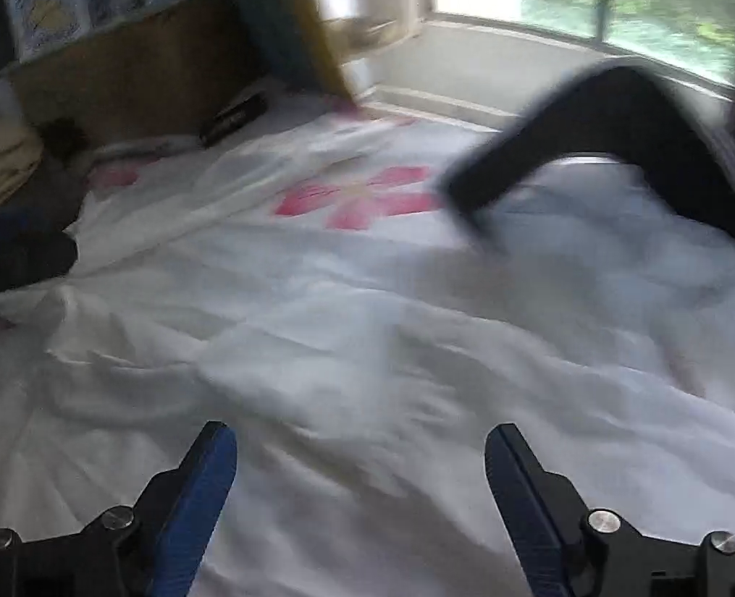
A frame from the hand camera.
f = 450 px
Input: Compare the depth of the hood seen at column 617, row 141 and the white garment seen at column 400, row 344. Which is farther? Reply in plain English.
Output: That's the hood.
Input: Estimate how far from the lens the surface at column 180, row 327 is. No need to be exact. Reply in plain English.
Output: The surface at column 180, row 327 sits about 218mm away.
Input: The surface at column 541, row 356 is how far from the camera? No need to be exact. Reply in plain English.
Output: The camera is 185mm from the surface at column 541, row 356.
Input: distance from the hood seen at column 617, row 141 to the white garment seen at column 400, row 344? No need to be exact. Reply in plain English.
Output: approx 188mm
Input: how far away is the surface at column 93, row 280 from the camera in this shot
No need to be exact. Reply in plain English.
Output: Roughly 262mm.
